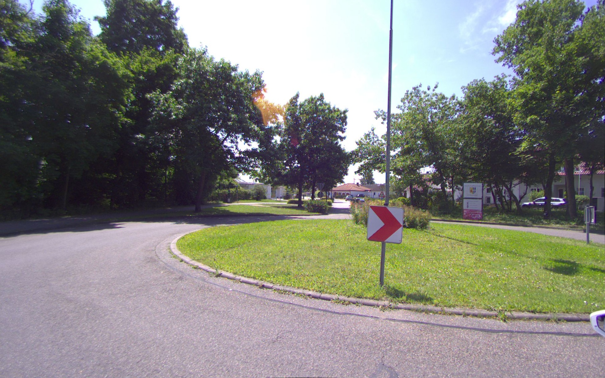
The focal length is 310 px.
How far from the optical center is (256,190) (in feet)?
177

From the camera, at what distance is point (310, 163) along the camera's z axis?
33.5 m

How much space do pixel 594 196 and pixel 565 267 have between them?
1428 inches

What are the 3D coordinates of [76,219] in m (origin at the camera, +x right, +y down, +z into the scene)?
(-10.35, 1.22, 14.04)

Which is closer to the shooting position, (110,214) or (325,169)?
(110,214)

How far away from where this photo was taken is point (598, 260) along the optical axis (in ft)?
21.4

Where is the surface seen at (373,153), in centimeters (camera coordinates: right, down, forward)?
(717, -383, 3247)

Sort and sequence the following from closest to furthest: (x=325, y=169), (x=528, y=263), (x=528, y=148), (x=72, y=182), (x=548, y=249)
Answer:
1. (x=528, y=263)
2. (x=548, y=249)
3. (x=72, y=182)
4. (x=528, y=148)
5. (x=325, y=169)

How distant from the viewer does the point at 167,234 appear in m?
9.97

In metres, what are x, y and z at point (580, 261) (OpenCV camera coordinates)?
(5.67, 1.38, 6.36)

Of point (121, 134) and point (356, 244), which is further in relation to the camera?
point (121, 134)

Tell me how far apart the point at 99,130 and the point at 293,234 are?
1374 centimetres

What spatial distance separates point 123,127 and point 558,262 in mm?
20390

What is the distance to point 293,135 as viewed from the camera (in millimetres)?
34963

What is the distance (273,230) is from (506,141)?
2253 centimetres

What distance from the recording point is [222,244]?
292 inches

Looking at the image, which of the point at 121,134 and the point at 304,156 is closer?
the point at 121,134

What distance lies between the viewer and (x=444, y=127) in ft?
92.4

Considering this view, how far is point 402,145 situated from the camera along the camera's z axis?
33644 mm

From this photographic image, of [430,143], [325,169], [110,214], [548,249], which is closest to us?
[548,249]

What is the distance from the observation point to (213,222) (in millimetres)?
13895

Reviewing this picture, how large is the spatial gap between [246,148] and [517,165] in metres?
21.1

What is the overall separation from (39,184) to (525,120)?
25.4 m
